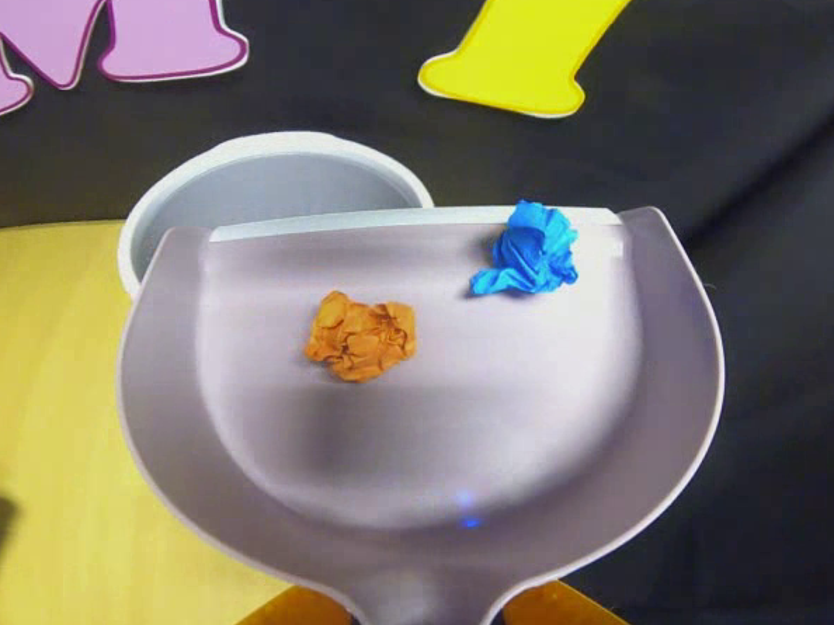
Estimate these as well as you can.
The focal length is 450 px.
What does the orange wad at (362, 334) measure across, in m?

0.041

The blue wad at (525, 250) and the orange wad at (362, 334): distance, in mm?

72

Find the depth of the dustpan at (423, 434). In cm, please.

16.0

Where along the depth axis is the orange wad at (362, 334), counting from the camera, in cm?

16.0

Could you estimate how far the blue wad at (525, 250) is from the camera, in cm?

16.6

